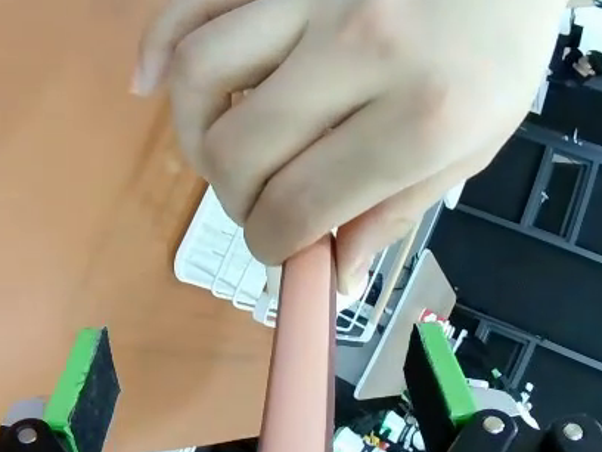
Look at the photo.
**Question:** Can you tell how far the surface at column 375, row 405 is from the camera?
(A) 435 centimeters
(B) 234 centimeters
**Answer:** (B)

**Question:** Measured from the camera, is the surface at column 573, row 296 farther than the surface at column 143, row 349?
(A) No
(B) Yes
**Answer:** (B)

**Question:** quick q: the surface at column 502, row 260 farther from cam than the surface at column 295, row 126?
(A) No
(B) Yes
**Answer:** (B)

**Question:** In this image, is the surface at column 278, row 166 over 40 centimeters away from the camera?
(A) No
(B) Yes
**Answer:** (A)

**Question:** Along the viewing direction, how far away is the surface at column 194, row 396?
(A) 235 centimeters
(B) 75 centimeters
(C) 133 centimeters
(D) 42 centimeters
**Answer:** (B)

